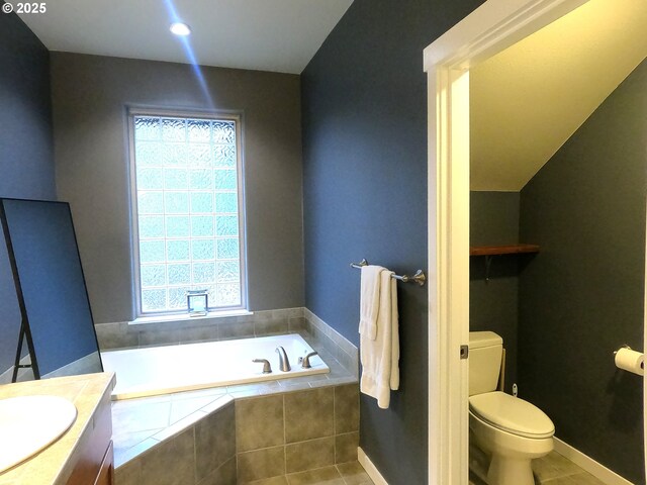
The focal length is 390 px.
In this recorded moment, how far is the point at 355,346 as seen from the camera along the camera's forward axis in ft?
7.82

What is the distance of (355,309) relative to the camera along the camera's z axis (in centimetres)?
237

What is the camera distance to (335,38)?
2.52 m

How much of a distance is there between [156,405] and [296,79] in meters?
2.65

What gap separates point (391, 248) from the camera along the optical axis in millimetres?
1890

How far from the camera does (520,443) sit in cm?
193

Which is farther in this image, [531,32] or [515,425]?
[515,425]

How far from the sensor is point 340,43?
2447 millimetres

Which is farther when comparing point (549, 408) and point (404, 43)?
point (549, 408)

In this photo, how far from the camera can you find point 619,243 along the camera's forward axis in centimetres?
205

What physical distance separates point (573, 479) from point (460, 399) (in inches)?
51.3

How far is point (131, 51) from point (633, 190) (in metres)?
3.25

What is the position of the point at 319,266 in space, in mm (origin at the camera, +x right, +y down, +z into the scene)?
(-27, 183, 3023)

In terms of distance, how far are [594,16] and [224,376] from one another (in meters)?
2.70

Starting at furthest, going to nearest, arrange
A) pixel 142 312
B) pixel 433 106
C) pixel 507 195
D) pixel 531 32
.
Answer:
pixel 142 312 > pixel 507 195 > pixel 433 106 > pixel 531 32

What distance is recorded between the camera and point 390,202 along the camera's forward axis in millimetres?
1885

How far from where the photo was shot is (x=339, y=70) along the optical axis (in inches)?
98.0

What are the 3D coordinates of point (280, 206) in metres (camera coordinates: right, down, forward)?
(-0.37, -0.31, 3.35)

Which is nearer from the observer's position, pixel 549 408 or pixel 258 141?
pixel 549 408

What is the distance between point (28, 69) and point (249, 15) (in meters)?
1.42

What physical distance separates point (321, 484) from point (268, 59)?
2.88 meters

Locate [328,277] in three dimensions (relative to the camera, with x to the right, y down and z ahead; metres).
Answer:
(0.03, 0.25, 2.85)

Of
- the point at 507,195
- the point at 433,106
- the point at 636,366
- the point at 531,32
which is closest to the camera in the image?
the point at 531,32
